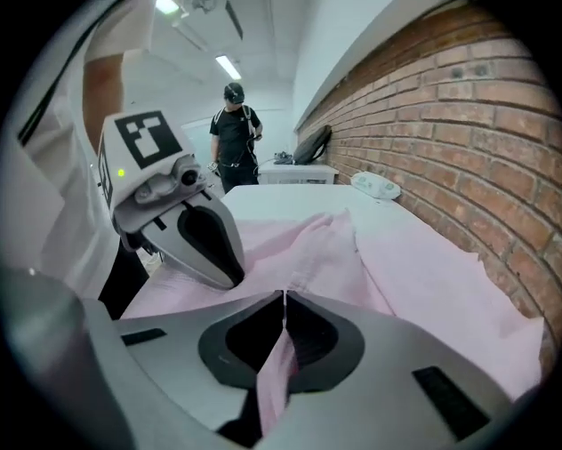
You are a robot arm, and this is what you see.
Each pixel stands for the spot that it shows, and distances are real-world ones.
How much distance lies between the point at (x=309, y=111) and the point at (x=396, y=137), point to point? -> 1.773 metres.
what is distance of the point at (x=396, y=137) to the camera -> 0.364 metres.
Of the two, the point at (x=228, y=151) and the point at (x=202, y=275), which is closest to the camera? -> The point at (x=202, y=275).
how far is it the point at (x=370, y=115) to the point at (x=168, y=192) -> 0.854 metres.
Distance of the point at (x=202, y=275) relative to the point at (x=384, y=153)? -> 0.712 metres.
